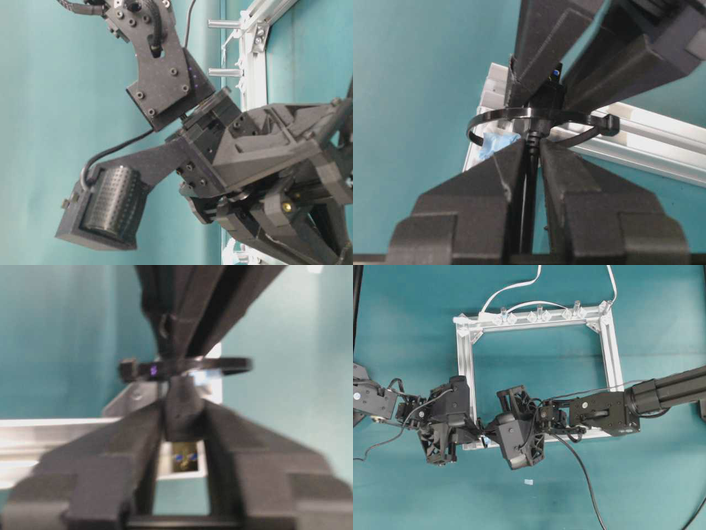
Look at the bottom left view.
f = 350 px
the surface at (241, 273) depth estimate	12.6 cm
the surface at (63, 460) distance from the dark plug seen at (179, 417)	5.9 cm
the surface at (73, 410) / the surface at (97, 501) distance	11.5 cm
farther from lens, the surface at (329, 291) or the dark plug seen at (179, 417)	The surface at (329, 291)
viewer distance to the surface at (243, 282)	12.8 cm
